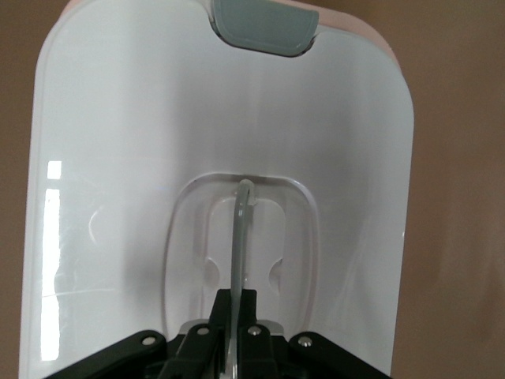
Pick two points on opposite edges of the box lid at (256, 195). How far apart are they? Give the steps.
True span ≈ 23.3 cm
Opposite edges: (28, 185), (406, 203)
Apparent span = sqrt((406 - 28)^2 + (203 - 185)^2) = 378 px
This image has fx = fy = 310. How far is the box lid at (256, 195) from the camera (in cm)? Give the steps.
Depth = focal length * true span / apparent span = 310 * 23.3 / 378 = 19.1 cm
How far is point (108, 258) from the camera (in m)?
0.183
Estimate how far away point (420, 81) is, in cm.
38.5
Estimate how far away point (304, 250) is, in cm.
21.3
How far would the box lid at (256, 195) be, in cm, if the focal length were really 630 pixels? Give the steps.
Depth = focal length * true span / apparent span = 630 * 23.3 / 378 = 38.8 cm
